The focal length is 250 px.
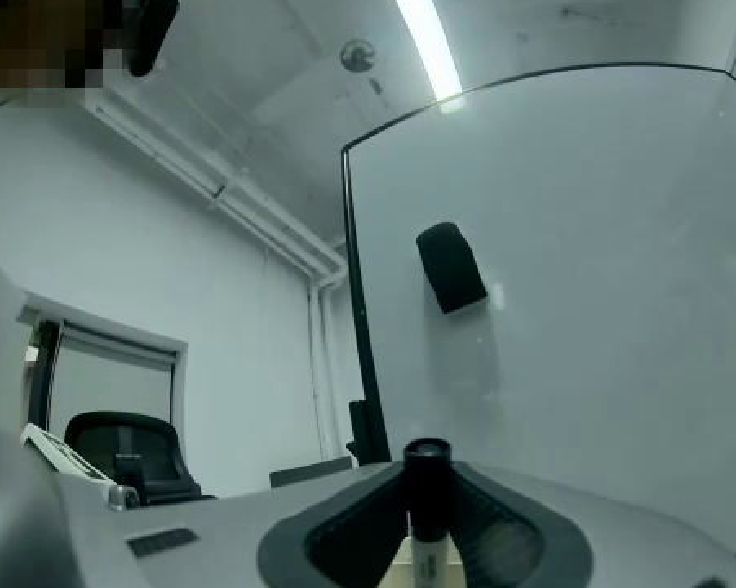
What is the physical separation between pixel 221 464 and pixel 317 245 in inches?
77.01

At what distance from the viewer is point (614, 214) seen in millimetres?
208

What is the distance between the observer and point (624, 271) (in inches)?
7.10

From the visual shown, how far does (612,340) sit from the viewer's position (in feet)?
0.537

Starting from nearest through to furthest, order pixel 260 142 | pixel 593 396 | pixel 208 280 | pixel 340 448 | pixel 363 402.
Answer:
pixel 593 396
pixel 363 402
pixel 208 280
pixel 340 448
pixel 260 142

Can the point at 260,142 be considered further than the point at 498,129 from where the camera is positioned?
Yes

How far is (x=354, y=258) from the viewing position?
39.5 centimetres

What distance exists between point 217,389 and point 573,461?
1.793 meters

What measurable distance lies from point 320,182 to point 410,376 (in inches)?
113.93

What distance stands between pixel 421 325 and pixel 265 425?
1771mm

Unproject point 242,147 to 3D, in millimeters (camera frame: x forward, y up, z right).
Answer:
(2181, 1361, -1196)

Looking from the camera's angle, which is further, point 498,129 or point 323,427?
point 323,427

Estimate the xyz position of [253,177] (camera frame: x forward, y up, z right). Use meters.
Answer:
(2.331, 1.123, -1.111)

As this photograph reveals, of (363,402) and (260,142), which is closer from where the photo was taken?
(363,402)

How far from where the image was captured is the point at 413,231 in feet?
1.163

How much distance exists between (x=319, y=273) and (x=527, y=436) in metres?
2.727

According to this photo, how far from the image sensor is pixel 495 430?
193mm

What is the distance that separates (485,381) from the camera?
0.720 ft

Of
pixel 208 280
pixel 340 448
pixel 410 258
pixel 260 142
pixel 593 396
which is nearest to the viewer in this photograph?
pixel 593 396

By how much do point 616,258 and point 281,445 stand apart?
2045 millimetres

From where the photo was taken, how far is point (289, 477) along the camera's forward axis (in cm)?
134.3

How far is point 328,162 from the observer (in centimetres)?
257.2

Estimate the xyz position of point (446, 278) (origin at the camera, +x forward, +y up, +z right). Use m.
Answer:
(0.257, 0.018, 0.083)
